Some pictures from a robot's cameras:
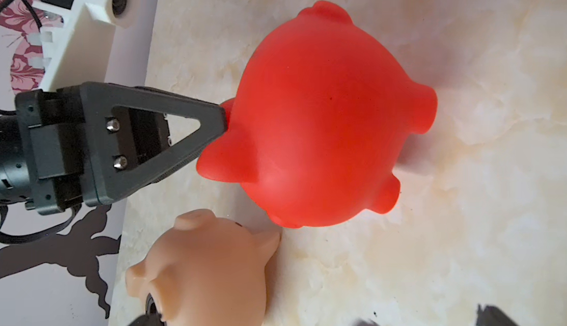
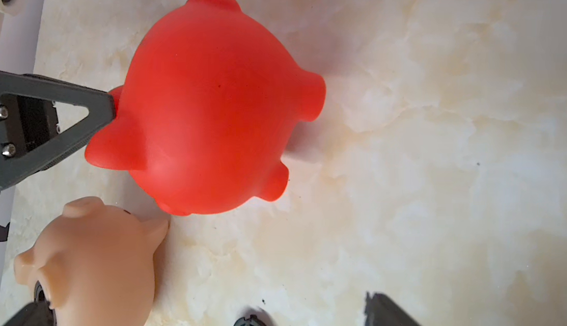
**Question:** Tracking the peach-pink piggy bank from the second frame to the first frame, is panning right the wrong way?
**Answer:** no

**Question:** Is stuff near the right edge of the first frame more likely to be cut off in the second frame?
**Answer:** no

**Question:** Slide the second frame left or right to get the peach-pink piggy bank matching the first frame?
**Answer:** right

